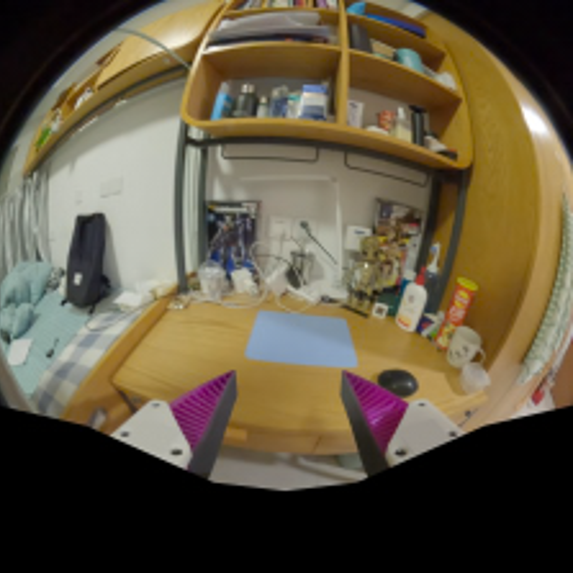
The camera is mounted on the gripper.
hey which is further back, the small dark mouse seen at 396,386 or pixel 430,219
Pixel 430,219.

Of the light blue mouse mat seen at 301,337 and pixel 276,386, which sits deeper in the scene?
The light blue mouse mat seen at 301,337.

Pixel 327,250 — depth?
About 84.7 cm.

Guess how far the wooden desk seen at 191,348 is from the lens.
About 50.3 cm.

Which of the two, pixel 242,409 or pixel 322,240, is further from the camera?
Pixel 322,240.

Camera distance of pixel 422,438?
About 6.3 cm.

